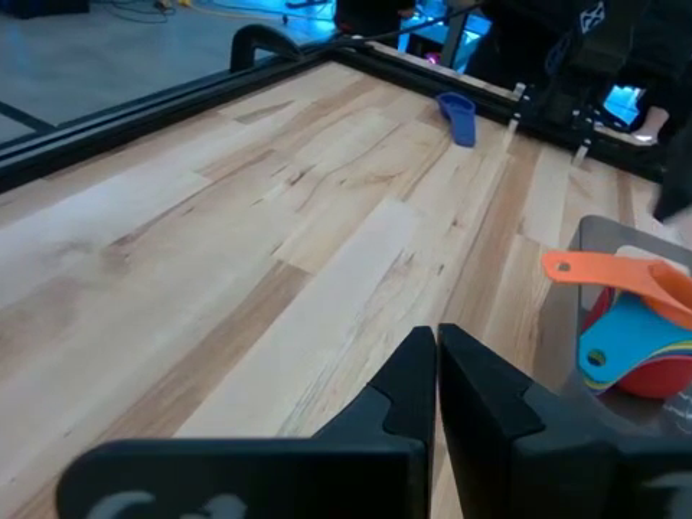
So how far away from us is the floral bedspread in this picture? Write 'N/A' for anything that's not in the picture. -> N/A
Between the spot at 113,235 and the nested measuring cups, what's closest to the camera? Write 'N/A' for anything that's not in the picture. -> The nested measuring cups sits closer.
